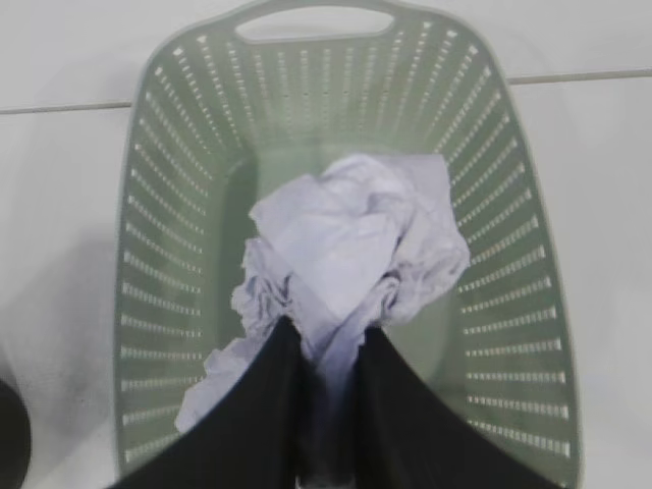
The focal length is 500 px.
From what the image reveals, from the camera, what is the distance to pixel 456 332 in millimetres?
247

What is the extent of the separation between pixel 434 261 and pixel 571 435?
0.316ft

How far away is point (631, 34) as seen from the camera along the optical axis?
1.028 ft

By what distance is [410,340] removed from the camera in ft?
0.83

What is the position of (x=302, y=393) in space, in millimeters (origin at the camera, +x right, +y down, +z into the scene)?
(-5, 34, 101)

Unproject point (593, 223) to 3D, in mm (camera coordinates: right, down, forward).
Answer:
(146, -1, 277)

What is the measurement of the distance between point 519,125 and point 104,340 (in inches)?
8.65

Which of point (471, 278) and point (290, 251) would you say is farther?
point (471, 278)

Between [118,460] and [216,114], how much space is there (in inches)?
6.06

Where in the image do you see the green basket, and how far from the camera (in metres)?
[153, 204], 0.206 metres

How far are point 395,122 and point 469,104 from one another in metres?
0.05

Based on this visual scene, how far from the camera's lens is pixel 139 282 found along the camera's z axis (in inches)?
7.45

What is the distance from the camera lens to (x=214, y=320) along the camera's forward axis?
0.794 ft

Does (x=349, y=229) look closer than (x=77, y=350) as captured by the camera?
Yes

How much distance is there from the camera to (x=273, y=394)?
0.08 meters

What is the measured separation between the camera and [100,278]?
0.27m

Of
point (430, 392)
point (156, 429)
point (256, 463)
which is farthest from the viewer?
point (156, 429)

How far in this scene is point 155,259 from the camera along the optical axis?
8.12 inches
